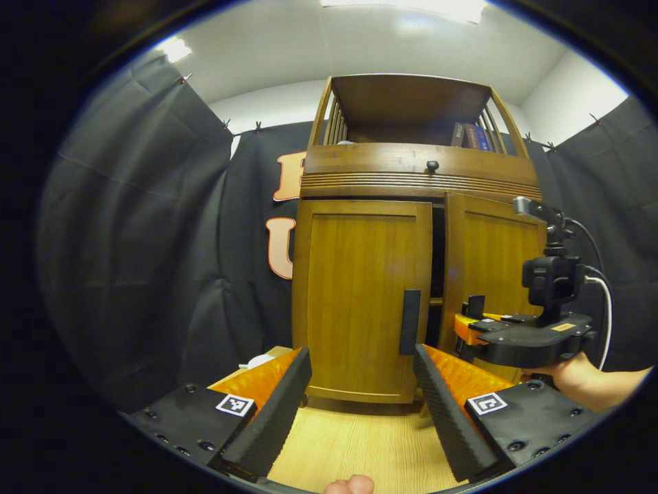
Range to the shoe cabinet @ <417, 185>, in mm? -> Its depth is about 406 mm.
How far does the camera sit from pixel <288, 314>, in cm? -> It's about 106 cm away.
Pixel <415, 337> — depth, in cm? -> It's about 35 cm away.
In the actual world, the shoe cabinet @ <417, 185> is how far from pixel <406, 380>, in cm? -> Close to 48 cm.
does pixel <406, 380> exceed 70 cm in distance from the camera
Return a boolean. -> false
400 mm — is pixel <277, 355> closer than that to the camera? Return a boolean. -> false
